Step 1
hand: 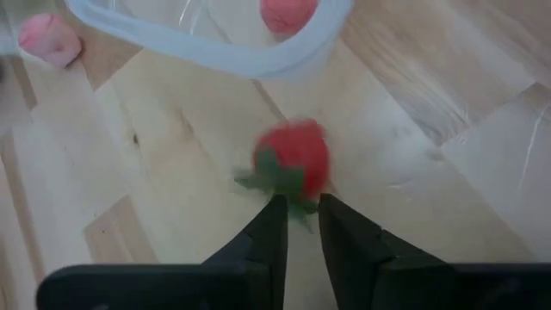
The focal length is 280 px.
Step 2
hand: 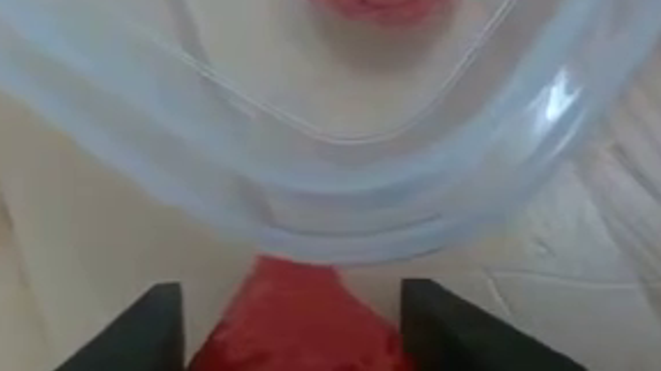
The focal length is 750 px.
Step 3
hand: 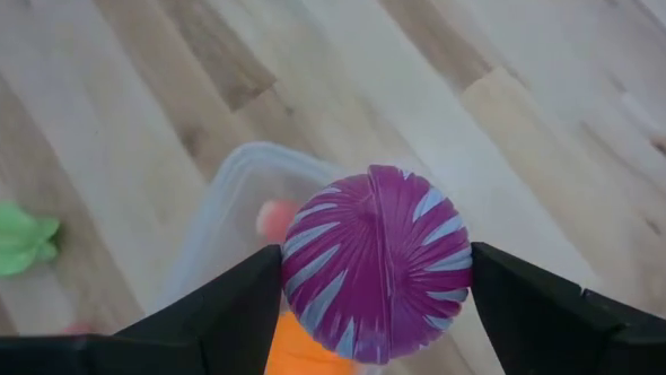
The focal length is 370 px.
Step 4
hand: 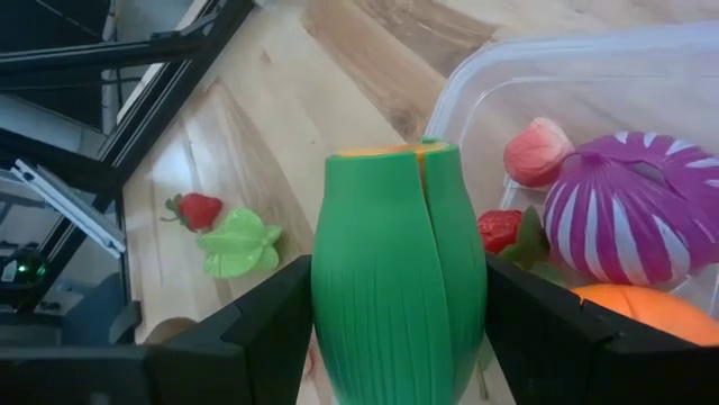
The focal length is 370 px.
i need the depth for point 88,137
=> 320.3 cm
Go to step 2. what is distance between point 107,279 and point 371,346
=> 4.7 cm
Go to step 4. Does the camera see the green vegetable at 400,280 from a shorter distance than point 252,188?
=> yes
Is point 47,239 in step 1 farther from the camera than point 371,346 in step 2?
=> yes
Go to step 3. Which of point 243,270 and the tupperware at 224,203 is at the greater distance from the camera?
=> the tupperware at 224,203
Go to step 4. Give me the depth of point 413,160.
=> 7.8 cm
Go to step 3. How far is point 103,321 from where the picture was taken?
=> 26.1 cm
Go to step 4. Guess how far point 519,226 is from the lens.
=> 14.3 cm
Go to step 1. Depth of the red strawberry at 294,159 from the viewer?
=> 11.8 cm
